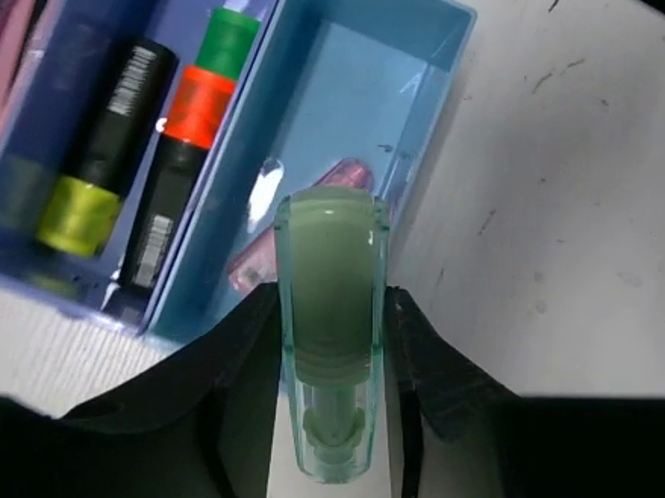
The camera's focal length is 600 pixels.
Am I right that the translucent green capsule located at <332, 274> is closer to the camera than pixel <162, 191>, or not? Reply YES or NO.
YES
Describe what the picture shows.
A black gripper holds a translucent green object over a scuffed white surface, near a light blue bin with a pink item in it and a darker blue bin holding marker-like items.
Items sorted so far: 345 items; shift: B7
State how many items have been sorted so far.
345 items
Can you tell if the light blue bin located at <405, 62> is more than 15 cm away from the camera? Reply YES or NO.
YES
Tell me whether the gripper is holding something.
Yes, the gripper is holding an object between its fingers.
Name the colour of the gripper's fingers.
The gripper's fingers are black.
